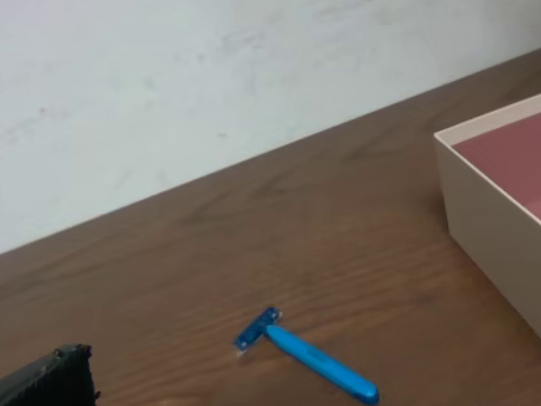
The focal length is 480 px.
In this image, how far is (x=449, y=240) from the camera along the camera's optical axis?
37.1 centimetres

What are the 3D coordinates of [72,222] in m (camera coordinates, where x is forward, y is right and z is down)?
(0.627, -0.249, 0.025)

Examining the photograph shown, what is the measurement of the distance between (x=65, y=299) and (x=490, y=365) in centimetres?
39.4

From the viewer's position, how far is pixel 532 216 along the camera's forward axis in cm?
22.6

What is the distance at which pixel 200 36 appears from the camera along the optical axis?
0.552m

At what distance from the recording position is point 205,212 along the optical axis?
544mm

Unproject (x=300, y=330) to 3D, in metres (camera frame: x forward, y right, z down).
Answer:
(0.345, 0.022, 0.091)

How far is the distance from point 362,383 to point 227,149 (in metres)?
0.400

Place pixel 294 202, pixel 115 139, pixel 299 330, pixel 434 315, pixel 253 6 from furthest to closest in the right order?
pixel 115 139
pixel 253 6
pixel 294 202
pixel 299 330
pixel 434 315

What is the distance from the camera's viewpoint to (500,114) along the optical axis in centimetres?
33.7

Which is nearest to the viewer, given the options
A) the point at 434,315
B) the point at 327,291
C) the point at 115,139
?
the point at 434,315

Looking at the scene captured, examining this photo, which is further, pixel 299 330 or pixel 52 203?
pixel 52 203

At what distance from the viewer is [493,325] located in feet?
0.952

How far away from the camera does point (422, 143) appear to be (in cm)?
51.9

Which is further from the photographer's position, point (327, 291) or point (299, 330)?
point (327, 291)

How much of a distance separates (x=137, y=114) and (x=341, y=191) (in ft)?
0.873

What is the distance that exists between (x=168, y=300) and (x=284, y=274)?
0.349ft

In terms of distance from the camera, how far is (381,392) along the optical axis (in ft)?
0.917

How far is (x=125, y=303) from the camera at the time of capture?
0.445 metres

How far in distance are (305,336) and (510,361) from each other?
0.136 m

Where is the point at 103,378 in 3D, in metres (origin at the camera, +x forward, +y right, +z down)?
(0.372, -0.125, 0.132)

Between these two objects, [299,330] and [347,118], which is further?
[347,118]

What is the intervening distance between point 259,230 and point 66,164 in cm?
27.0
